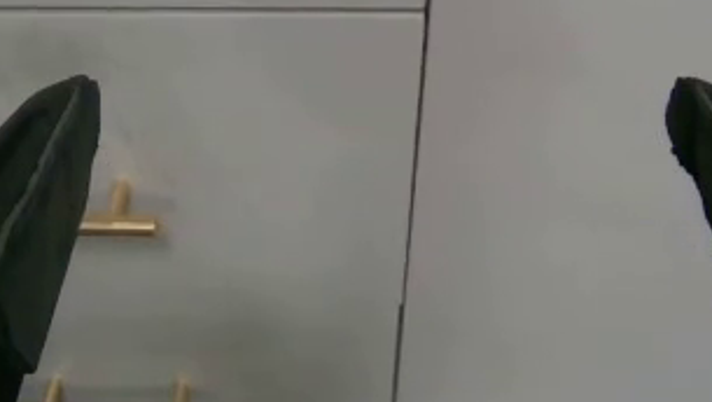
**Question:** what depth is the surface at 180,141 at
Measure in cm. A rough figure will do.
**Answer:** 41 centimeters.

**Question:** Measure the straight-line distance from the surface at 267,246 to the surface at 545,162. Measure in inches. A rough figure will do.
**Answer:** 7 inches.

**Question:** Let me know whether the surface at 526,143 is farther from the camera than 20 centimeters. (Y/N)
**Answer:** Y.

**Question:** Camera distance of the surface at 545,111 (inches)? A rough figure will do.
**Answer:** 16 inches.

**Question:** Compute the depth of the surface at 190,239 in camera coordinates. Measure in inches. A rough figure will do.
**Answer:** 19 inches.

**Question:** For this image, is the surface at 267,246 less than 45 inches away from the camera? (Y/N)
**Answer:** Y.

